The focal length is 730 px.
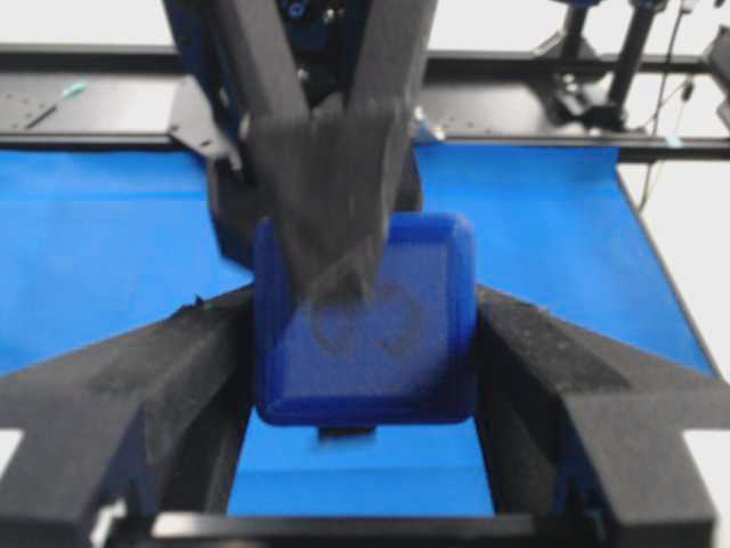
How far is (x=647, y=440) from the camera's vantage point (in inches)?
3.33

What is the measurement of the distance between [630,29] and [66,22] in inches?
24.32

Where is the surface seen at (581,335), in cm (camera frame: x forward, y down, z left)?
(12.1, 1.1, -3.8)

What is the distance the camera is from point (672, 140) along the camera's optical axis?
2.256 feet

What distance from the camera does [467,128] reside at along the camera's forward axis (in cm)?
71.2

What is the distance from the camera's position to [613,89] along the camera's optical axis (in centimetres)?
74.1

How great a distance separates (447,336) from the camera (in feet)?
0.457

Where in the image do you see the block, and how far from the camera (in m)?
(365, 331), 0.141 m

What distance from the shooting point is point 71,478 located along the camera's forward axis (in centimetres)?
7.6

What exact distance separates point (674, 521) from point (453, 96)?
715mm

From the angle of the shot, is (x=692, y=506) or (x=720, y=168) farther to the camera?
(x=720, y=168)

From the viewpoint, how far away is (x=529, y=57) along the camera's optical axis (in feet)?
2.578

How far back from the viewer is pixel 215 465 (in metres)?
0.129

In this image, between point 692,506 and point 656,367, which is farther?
point 656,367

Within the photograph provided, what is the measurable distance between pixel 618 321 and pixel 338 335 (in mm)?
453

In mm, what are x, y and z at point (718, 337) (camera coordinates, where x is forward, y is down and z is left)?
(538, 50, -272)

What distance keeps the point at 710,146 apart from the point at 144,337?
0.690 meters

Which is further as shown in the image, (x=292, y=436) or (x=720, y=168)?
(x=720, y=168)
